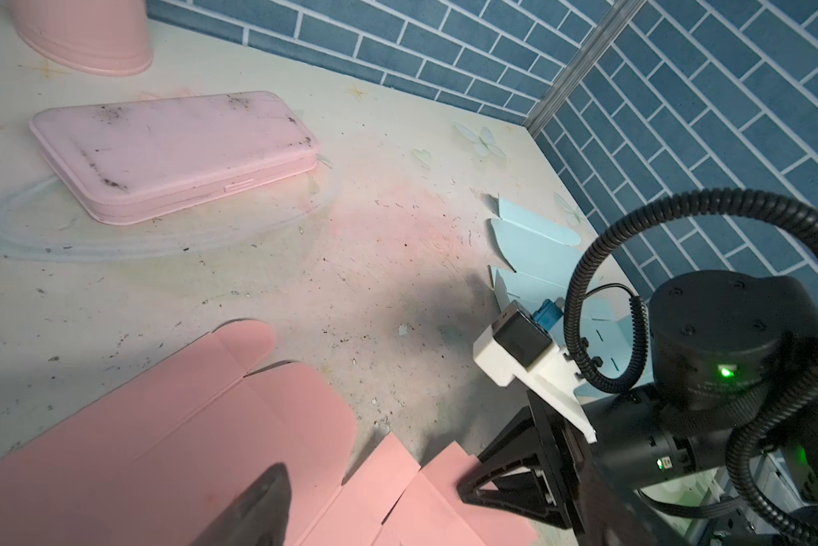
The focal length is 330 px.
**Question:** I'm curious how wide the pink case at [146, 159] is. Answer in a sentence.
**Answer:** My estimate is 10.0 cm.

